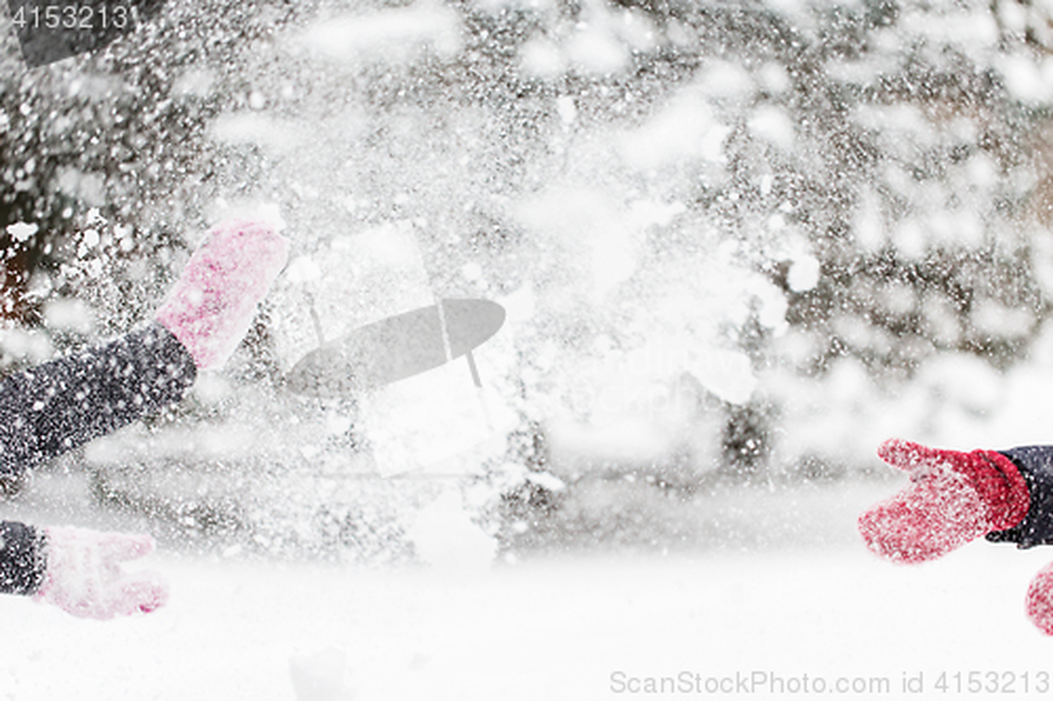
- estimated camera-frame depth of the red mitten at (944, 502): 1.13 m
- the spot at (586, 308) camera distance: 1.01 m
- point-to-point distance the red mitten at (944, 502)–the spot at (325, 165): 0.81 m
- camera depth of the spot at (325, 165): 1.04 m
